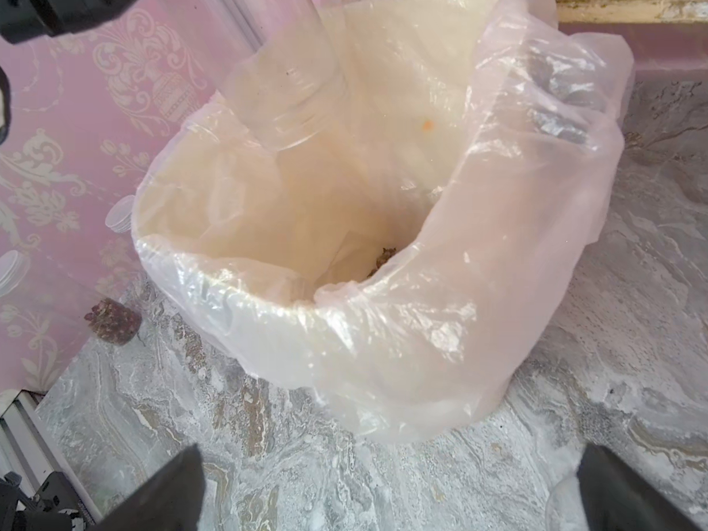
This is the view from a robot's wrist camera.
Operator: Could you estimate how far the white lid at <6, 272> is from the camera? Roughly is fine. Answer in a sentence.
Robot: The white lid at <6, 272> lies at roughly 51 cm from the camera.
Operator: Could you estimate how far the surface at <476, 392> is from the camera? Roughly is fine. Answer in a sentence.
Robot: The surface at <476, 392> lies at roughly 14 cm from the camera.
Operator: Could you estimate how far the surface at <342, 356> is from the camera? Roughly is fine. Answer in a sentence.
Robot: The surface at <342, 356> lies at roughly 14 cm from the camera.
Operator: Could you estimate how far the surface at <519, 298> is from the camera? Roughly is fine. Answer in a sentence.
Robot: The surface at <519, 298> lies at roughly 13 cm from the camera.
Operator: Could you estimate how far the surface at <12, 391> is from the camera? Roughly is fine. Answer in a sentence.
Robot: The surface at <12, 391> lies at roughly 69 cm from the camera.
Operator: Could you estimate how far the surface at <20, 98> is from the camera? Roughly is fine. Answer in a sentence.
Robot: The surface at <20, 98> lies at roughly 61 cm from the camera.
